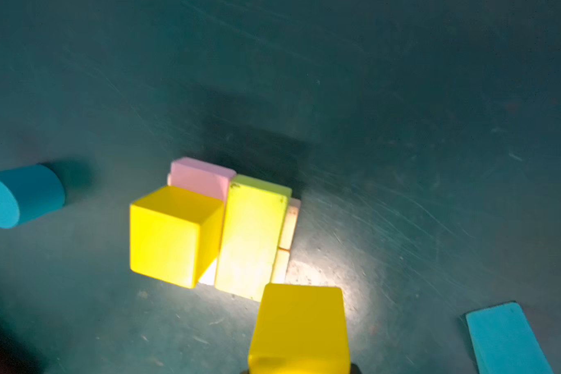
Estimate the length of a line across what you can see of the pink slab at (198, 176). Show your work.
Physical span: about 3.0 cm
Endpoints: (170, 167), (228, 187)
Apparent span = sqrt((228 - 170)^2 + (187 - 167)^2) = 61 px
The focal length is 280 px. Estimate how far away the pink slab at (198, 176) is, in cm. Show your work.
Distance = focal length * physical span / apparent span = 280 * 3.0 / 61 = 13.8 cm
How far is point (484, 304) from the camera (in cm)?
16.9
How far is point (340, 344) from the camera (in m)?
0.079
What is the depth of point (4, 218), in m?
0.159
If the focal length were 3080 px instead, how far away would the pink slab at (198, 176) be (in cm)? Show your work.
Distance = focal length * physical span / apparent span = 3080 * 3.0 / 61 = 151.5 cm
